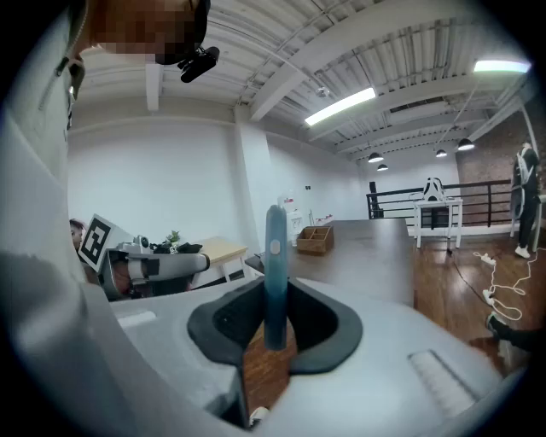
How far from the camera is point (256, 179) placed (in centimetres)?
212.3

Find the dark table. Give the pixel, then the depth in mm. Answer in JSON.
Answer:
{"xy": [367, 244], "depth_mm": 670}

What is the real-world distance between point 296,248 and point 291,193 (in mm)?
1816

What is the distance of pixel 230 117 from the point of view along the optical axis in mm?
1927

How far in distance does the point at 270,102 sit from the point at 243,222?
6.702 feet

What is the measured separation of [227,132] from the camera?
2013mm

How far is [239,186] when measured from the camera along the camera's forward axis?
7.099ft

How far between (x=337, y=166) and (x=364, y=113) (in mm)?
2590

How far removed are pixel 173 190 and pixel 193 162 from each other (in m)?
0.52

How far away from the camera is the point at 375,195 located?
258.5cm

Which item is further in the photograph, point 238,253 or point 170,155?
point 170,155

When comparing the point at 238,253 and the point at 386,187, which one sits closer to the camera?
the point at 238,253

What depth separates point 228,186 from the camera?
2.04 meters

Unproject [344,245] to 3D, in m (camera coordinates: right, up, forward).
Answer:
(0.438, -0.183, 0.744)

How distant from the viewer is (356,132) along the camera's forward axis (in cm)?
347.7

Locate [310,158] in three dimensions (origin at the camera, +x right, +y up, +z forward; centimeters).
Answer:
(103.1, 170.1, 349.6)

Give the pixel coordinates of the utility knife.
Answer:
(275,265)

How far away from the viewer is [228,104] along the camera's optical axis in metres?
1.86

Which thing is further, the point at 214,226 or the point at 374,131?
the point at 374,131
